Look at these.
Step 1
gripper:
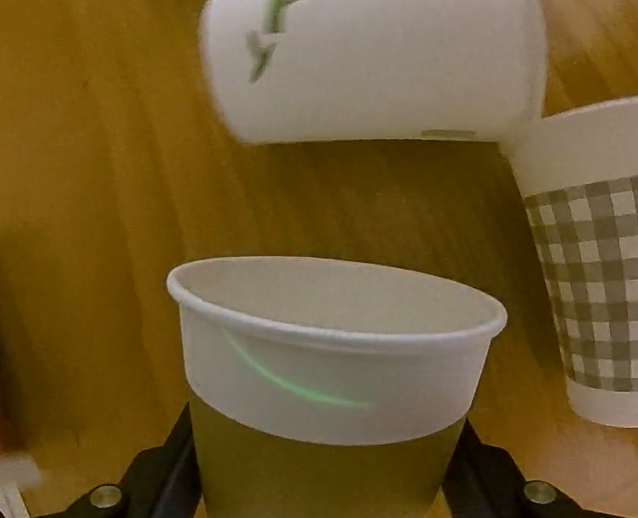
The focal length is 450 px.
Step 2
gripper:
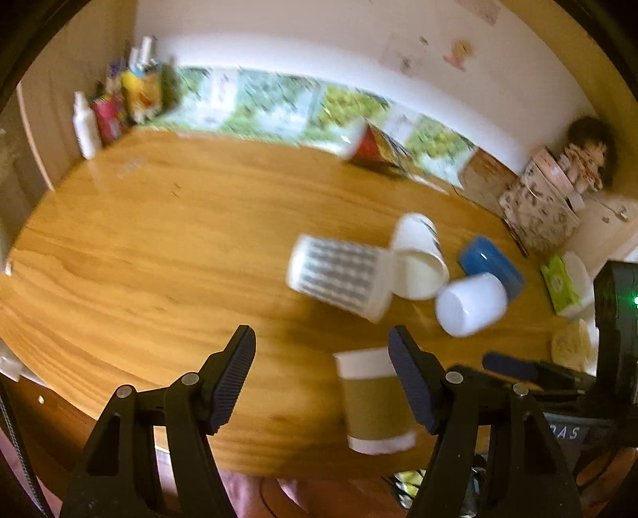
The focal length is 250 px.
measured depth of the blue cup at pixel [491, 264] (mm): 272
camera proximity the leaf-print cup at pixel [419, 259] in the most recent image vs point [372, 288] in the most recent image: point [372, 288] in the most recent image
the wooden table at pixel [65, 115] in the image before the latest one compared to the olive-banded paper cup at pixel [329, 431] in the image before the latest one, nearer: olive-banded paper cup
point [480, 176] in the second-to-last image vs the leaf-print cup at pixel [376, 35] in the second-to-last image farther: point [480, 176] in the second-to-last image
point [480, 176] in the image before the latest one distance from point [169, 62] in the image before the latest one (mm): 128
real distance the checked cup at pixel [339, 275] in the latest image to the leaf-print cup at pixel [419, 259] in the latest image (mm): 87
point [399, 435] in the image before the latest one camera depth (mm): 68
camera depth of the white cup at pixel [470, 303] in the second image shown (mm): 225
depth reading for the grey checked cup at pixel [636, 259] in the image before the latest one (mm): 86
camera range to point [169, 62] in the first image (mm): 162
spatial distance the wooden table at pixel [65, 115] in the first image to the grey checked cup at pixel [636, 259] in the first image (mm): 211
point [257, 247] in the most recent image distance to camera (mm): 254
